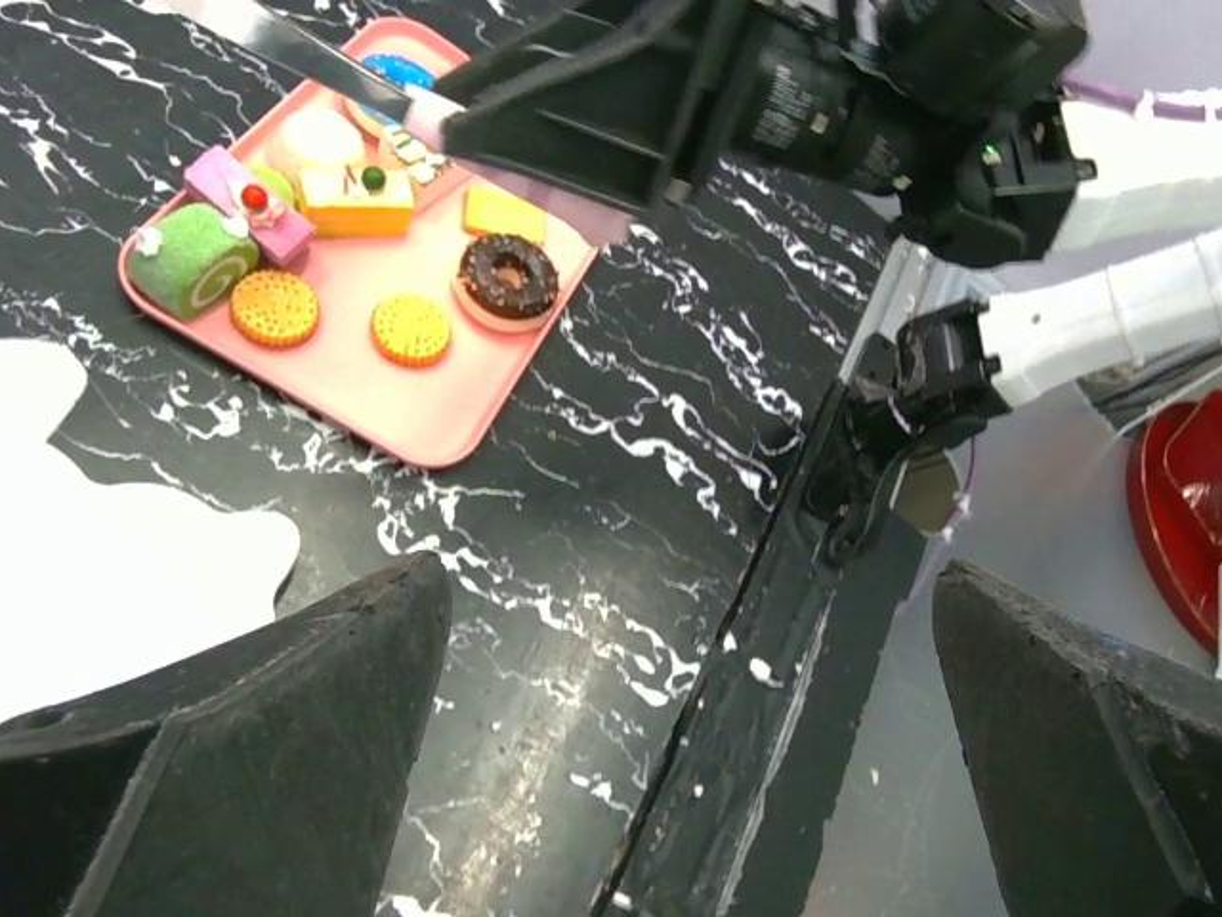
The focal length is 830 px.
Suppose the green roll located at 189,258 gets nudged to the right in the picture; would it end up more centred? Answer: yes
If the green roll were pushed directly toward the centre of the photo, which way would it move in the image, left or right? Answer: right
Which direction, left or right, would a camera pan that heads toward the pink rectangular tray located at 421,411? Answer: left
